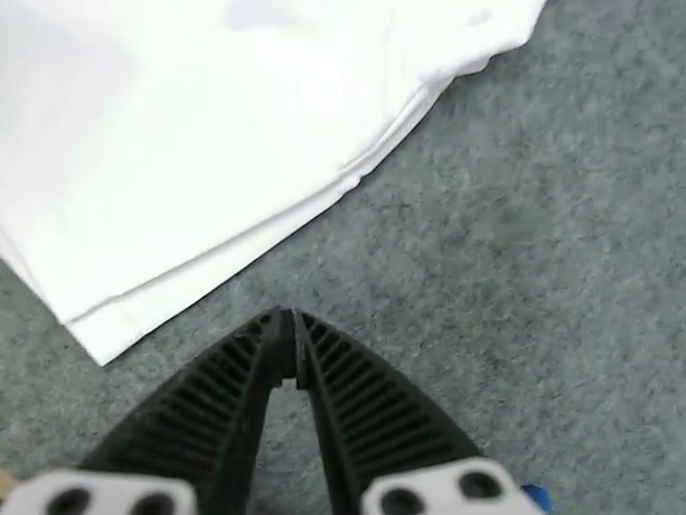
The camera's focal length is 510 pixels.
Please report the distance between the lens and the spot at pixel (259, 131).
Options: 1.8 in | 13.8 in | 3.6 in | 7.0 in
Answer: 7.0 in
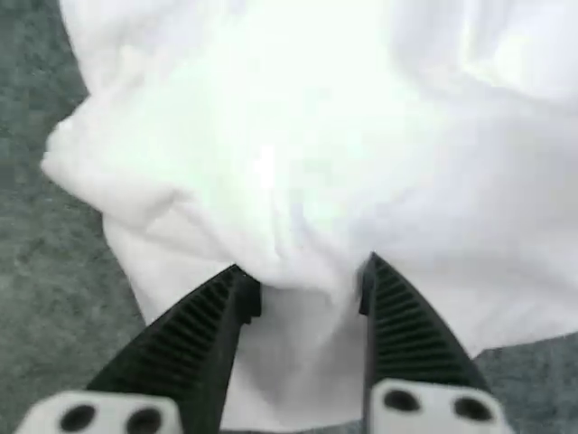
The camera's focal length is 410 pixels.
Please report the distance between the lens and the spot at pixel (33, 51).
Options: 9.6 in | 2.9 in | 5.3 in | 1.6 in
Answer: 5.3 in
